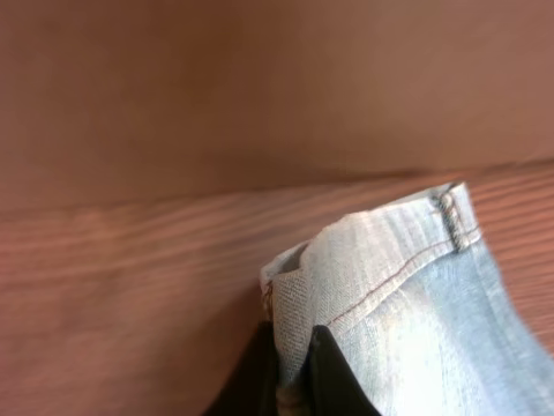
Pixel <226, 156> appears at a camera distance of 8 in.
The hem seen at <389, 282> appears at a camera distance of 9 in.
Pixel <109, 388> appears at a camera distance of 8 in.
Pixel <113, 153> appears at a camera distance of 7 in.
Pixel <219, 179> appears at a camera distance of 9 in.
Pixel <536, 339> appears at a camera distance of 9 in.
